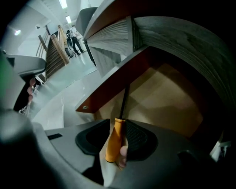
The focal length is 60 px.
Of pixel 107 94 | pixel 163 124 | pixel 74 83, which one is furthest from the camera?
pixel 74 83

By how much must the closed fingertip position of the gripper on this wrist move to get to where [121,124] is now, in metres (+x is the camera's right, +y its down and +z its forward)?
(0.015, 0.006, -0.011)

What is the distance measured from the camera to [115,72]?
84 millimetres

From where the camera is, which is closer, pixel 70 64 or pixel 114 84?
pixel 114 84

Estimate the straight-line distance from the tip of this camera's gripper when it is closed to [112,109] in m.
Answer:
0.021

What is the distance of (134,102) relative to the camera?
10.6 centimetres

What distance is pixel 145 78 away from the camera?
4.42 inches

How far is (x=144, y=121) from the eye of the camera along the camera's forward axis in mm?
86

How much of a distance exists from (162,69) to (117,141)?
176 millimetres

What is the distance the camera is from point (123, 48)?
9.5 centimetres

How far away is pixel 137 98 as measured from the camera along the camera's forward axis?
0.349ft

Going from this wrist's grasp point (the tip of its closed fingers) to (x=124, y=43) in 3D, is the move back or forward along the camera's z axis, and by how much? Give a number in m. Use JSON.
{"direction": "back", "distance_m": 0.023}

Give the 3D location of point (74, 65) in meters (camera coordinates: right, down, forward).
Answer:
(-1.112, -0.705, 1.144)

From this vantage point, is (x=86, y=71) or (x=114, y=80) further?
(x=86, y=71)

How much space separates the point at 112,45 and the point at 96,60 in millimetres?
555

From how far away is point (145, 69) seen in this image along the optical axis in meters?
0.112

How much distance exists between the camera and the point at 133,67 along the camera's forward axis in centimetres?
9.4

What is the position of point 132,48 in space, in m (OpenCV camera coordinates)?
(0.026, -0.075, 0.076)

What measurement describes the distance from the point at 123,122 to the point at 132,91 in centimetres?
6.5

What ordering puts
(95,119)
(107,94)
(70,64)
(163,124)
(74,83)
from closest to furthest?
(163,124), (107,94), (95,119), (74,83), (70,64)

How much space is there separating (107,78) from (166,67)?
0.131 metres

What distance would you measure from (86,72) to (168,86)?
935 millimetres

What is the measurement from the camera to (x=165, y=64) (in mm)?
97

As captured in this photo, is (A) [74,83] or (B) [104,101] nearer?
(B) [104,101]

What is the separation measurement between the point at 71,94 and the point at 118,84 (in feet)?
2.512

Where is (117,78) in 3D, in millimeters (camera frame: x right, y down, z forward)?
(0, -25, 96)

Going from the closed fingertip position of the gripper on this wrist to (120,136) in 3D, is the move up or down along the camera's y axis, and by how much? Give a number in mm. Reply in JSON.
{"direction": "down", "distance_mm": 29}
